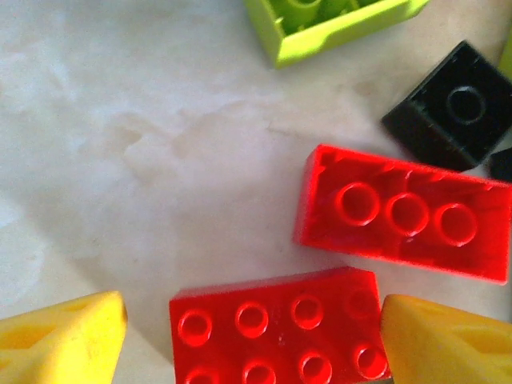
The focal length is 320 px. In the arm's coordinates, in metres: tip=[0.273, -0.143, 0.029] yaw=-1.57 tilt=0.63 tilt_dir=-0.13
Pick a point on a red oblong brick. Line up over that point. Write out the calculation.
Red oblong brick: at (276, 328)
Spot straight below the gripper: (253, 309)
Error right in the image ≈ 0.006 m
Error up in the image ≈ -0.005 m
Image right, in the arm's axes = (cos(yaw), sin(yaw)) = (cos(-1.57), sin(-1.57)) = (0.001, -1.000)
Image up, in the arm's axes = (-sin(yaw), cos(yaw)) = (1.000, 0.001)
Move = error right * image right + error up * image up = 0.006 * (0.001, -1.000) + (-0.005) * (1.000, 0.001) = (-0.005, -0.006) m
Goal = tip + move = (0.273, -0.143) + (-0.005, -0.006) = (0.268, -0.149) m
Distance to move = sqrt((-0.005)^2 + (-0.006)^2) = 0.008 m
Lined up before the move (within 0.02 m)? 0.008 < 0.02, so yes
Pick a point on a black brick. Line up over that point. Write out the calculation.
Black brick: at (451, 108)
Spot straight below the gripper: (253, 309)
Error right in the image ≈ 0.065 m
Error up in the image ≈ 0.064 m
Image right, in the arm's axes = (cos(yaw), sin(yaw)) = (cos(-1.57), sin(-1.57)) = (0.001, -1.000)
Image up, in the arm's axes = (-sin(yaw), cos(yaw)) = (1.000, 0.001)
Move = error right * image right + error up * image up = 0.065 * (0.001, -1.000) + 0.064 * (1.000, 0.001) = (0.064, -0.065) m
Goal = tip + move = (0.273, -0.143) + (0.064, -0.065) = (0.337, -0.208) m
Distance to move = sqrt(0.064^2 + (-0.065)^2) = 0.091 m
Lined up before the move (within 0.02 m)? 0.091 >= 0.02, so no
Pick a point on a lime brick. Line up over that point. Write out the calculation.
Lime brick: at (328, 25)
Spot straight below the gripper: (253, 309)
Error right in the image ≈ 0.024 m
Error up in the image ≈ 0.092 m
Image right, in the arm's axes = (cos(yaw), sin(yaw)) = (cos(-1.57), sin(-1.57)) = (0.001, -1.000)
Image up, in the arm's axes = (-sin(yaw), cos(yaw)) = (1.000, 0.001)
Move = error right * image right + error up * image up = 0.024 * (0.001, -1.000) + 0.092 * (1.000, 0.001) = (0.092, -0.024) m
Goal = tip + move = (0.273, -0.143) + (0.092, -0.024) = (0.365, -0.167) m
Distance to move = sqrt(0.092^2 + (-0.024)^2) = 0.095 m
Lined up before the move (within 0.02 m)? 0.095 >= 0.02, so no
